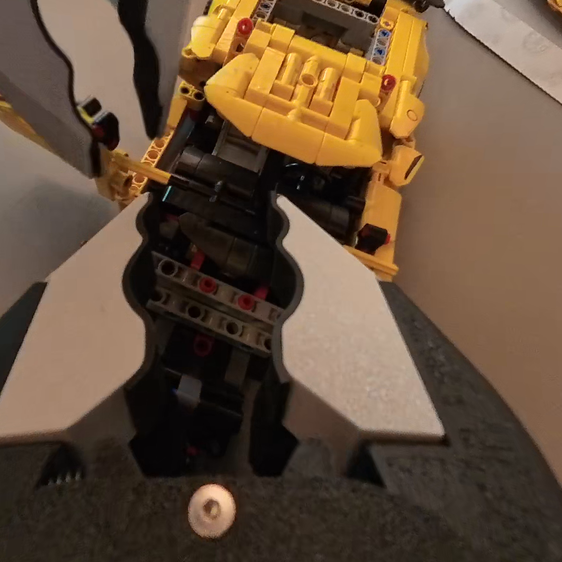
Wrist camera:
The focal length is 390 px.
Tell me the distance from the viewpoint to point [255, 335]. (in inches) The depth is 6.1 inches.
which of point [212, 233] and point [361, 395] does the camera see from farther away Point [212, 233] is farther.
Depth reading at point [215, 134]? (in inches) Roughly 7.0 inches from the viewpoint.
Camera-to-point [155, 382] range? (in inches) About 3.0 inches.
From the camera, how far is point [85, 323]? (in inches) It's roughly 3.1 inches from the lens.
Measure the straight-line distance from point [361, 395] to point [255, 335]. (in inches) Straight line: 3.3 inches.
